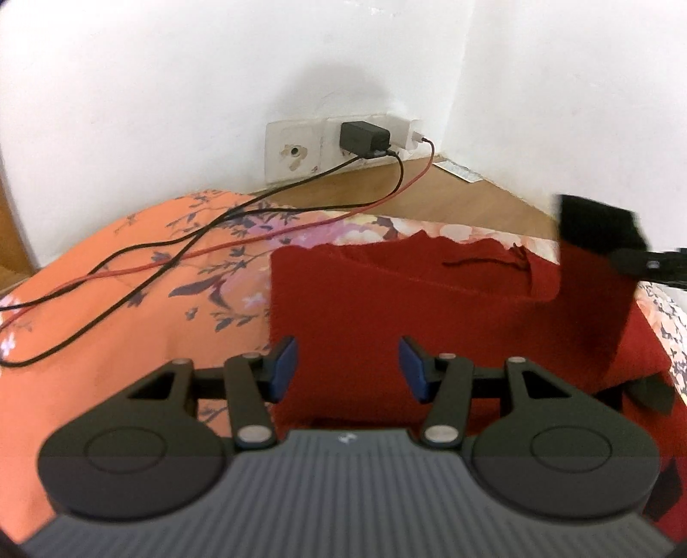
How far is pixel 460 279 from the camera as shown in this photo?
0.31 metres

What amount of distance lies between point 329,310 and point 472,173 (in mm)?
520

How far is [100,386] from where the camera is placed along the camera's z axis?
0.545ft

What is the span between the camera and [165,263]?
10.52 inches

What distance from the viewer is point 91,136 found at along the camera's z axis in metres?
0.23

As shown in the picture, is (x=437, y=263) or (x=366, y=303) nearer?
(x=366, y=303)

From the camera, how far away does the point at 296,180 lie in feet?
1.47

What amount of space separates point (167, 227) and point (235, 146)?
0.14 metres

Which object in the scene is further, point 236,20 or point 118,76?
point 236,20

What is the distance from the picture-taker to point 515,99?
0.49 meters

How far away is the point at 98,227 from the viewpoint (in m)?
0.29

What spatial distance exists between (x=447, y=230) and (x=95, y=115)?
1.406ft

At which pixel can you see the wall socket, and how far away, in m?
[329,148], 0.456 m

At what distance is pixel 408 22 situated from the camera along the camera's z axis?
40.1cm

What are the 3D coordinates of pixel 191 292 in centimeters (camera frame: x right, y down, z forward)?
(-13.8, 2.5, 25.3)

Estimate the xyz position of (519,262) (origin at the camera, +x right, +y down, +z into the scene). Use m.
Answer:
(0.204, -0.003, 0.347)

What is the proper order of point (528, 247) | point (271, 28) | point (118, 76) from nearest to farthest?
1. point (118, 76)
2. point (271, 28)
3. point (528, 247)

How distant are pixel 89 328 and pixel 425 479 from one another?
0.27m
